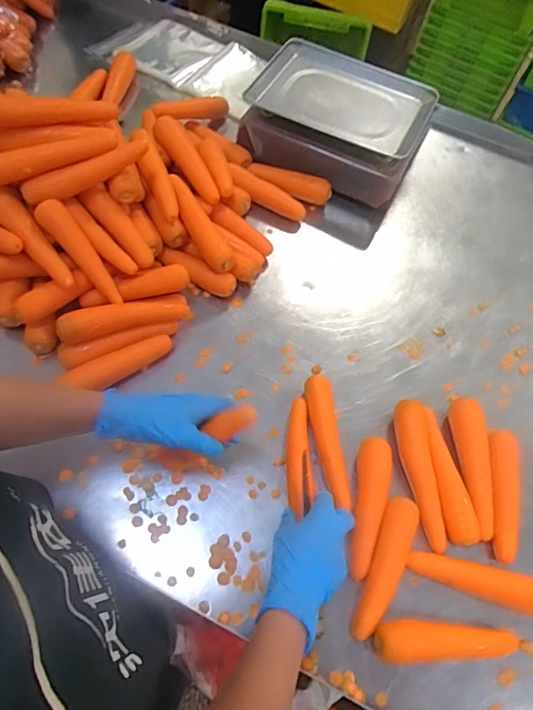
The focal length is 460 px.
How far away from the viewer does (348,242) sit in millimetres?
924

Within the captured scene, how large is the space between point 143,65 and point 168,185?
1.661 feet

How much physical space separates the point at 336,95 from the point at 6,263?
0.672 metres

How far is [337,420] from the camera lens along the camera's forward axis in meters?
0.690

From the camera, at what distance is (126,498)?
0.608m

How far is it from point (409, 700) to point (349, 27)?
1972 millimetres

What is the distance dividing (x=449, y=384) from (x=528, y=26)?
5.319 feet

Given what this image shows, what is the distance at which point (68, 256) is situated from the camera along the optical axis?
68.5 centimetres

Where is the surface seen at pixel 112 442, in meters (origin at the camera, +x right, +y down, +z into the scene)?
(-0.212, 0.121, 0.637)

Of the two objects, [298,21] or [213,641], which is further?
[298,21]

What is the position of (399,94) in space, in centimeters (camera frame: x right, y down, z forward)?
(26.5, -51.9, 92.3)

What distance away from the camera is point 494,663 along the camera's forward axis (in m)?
0.559

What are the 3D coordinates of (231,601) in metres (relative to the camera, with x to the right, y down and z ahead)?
(-0.043, 0.299, 0.561)

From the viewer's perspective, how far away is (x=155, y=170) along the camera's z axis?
2.454ft

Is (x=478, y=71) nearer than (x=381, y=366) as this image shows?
No

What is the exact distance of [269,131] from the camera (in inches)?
34.50

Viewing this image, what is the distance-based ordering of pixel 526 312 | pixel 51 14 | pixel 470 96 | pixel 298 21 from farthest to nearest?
pixel 470 96 → pixel 298 21 → pixel 51 14 → pixel 526 312

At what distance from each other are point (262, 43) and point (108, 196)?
667mm

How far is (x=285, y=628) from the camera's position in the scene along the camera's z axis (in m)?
0.430

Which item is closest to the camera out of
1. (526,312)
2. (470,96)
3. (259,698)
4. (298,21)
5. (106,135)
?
(259,698)

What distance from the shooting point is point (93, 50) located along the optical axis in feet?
3.461

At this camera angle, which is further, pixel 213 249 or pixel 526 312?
pixel 526 312

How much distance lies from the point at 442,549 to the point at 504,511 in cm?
10.1
